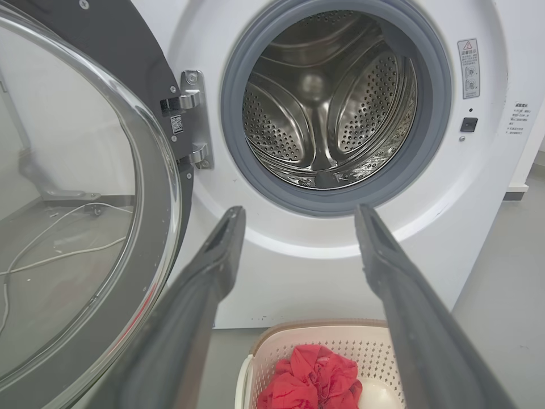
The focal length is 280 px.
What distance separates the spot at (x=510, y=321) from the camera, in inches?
24.9 inches.
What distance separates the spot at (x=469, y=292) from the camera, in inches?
28.2 inches.
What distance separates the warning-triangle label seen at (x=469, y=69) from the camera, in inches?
14.0 inches.
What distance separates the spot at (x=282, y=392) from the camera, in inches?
16.8 inches.
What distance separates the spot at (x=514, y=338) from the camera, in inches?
23.3 inches.
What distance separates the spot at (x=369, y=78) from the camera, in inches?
27.7 inches.
